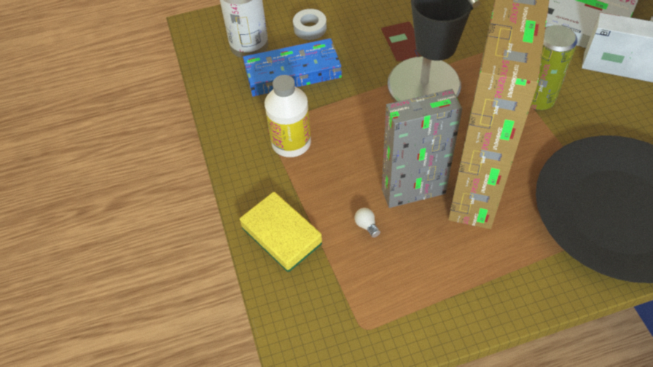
**Question:** Tell me the distance between the bulb @ (366, 221) and the cup @ (439, 33). Tell me briefly.
**Answer:** Roughly 268 millimeters.

**Question:** What's the 3D distance the surface at (216, 216) to the sponge @ (281, 231)? Tell me briefly.
**Answer:** 1158 millimeters

**Question:** distance camera the cup @ (439, 33)
Tell me briefly.
**Answer:** 839 millimeters or so.

**Question:** please estimate depth for the bulb @ (366, 221)
Tell me briefly.
**Answer:** The bulb @ (366, 221) sits about 922 millimeters away.

**Question:** The sponge @ (281, 231) vs the surface at (216, 216): is the first one farther from the camera? Return a boolean.
**Answer:** false

**Question:** Who's closer to the camera, the surface at (327, 68) or the surface at (492, 219)? Tell me briefly.
**Answer:** That would be the surface at (492, 219).

